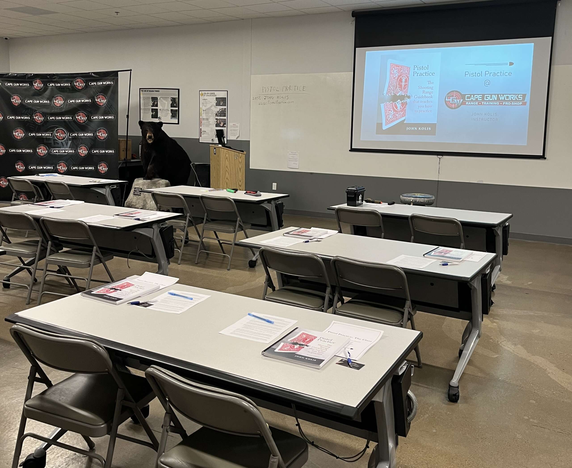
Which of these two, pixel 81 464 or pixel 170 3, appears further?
pixel 170 3

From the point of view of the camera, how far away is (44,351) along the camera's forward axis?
5.77ft

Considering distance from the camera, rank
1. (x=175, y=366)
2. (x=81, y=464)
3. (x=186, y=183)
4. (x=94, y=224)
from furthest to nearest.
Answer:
(x=186, y=183), (x=94, y=224), (x=81, y=464), (x=175, y=366)

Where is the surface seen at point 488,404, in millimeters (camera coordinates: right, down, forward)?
(1074, 903, 2750)

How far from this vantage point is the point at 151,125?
27.8 ft

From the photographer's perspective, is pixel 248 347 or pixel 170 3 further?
pixel 170 3

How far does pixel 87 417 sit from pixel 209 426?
1.82ft

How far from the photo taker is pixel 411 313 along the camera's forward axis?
2.86 m

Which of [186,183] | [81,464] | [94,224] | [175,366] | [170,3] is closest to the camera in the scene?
[175,366]

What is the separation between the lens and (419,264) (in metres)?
2.89

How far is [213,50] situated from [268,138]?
1.87 metres

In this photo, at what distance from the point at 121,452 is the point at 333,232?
2041mm

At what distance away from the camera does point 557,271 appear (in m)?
5.42

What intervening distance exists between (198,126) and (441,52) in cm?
432

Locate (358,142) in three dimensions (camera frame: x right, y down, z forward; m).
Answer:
(1.10, -1.40, 7.89)

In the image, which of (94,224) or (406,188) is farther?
(406,188)

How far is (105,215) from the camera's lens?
4.23 metres

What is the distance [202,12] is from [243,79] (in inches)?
48.4

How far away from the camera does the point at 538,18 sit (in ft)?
21.4

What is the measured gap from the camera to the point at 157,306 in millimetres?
2145

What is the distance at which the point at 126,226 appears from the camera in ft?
12.3

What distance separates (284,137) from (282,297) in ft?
18.5

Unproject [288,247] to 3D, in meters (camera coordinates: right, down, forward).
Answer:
(0.01, 0.08, 3.25)
